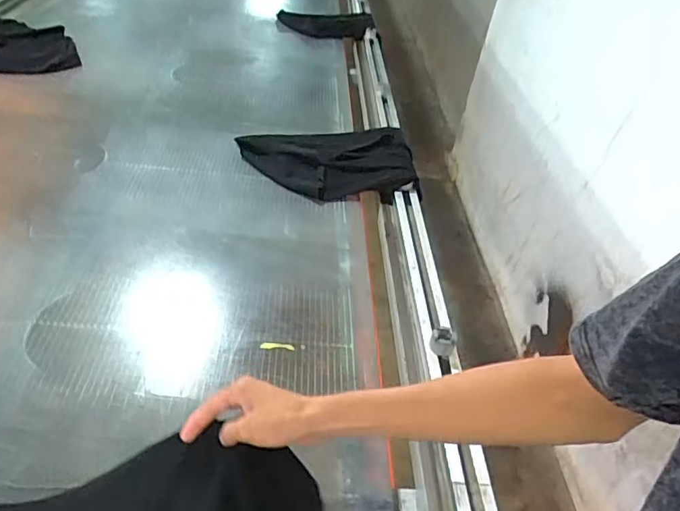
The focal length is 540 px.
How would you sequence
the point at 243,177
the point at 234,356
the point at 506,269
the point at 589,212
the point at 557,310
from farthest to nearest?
the point at 506,269 > the point at 557,310 > the point at 589,212 > the point at 243,177 > the point at 234,356

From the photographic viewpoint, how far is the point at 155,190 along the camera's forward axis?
1.085 metres

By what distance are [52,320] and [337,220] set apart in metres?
0.541

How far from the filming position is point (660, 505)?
33.2 cm

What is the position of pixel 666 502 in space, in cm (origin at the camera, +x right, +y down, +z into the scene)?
(19.3, 14.6, 32.9)

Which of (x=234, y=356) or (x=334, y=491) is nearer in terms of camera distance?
(x=334, y=491)

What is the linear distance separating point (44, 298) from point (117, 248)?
6.05 inches

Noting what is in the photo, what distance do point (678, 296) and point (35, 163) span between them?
1.115 meters

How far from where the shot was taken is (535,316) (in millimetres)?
1947

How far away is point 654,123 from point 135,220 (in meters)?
1.354

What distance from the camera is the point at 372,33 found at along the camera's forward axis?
2231mm

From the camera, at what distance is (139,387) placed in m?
0.738

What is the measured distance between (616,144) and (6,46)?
1652mm

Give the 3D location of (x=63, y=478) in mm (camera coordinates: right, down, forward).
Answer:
(-326, 262, 637)

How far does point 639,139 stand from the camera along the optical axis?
1.501m

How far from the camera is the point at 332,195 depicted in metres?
1.159

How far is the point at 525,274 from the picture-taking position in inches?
75.88

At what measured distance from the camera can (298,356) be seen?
0.829 metres

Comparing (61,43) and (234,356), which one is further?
(61,43)

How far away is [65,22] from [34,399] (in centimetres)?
139.7

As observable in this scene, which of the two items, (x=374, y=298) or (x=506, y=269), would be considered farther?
(x=506, y=269)

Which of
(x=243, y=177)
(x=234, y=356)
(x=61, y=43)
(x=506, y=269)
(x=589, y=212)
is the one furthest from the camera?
(x=506, y=269)

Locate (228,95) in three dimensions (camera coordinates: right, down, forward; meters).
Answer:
(-0.292, -0.419, 1.398)
